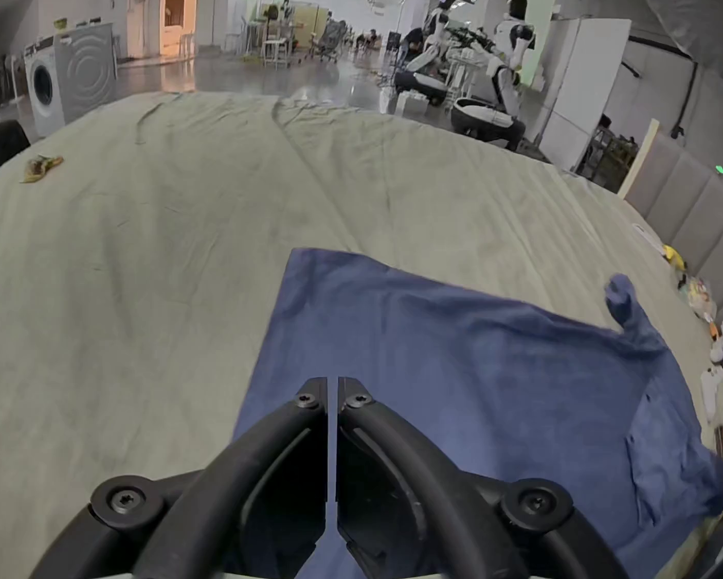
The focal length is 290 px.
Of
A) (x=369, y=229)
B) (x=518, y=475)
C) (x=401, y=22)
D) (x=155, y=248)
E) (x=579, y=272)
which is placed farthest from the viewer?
(x=401, y=22)

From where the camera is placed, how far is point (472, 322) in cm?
25.6

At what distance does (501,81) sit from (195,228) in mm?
2887

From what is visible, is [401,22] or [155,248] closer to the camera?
[155,248]

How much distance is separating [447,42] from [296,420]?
3.823m

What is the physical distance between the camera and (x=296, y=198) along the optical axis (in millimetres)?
339

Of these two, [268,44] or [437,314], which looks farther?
[268,44]

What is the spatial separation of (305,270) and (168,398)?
0.155 meters

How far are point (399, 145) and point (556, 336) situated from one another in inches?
18.06

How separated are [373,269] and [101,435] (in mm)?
261

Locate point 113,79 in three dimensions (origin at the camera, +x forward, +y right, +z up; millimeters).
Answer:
(1265, -1881, 1563)

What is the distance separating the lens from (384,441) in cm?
7.5

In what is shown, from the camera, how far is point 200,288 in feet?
0.732

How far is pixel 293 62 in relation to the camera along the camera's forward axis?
4.049m

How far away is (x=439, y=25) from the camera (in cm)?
236.8

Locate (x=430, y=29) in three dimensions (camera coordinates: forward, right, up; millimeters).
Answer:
(2573, 965, 3138)

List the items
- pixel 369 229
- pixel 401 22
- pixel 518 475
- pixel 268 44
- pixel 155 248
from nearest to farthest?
pixel 518 475, pixel 155 248, pixel 369 229, pixel 268 44, pixel 401 22

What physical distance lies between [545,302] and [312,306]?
0.907ft

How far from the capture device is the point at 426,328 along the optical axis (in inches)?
9.52

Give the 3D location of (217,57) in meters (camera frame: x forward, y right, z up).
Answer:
(3.906, -2.694, 4.390)

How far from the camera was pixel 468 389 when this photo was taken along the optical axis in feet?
0.697

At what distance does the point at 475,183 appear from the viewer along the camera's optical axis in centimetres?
49.8
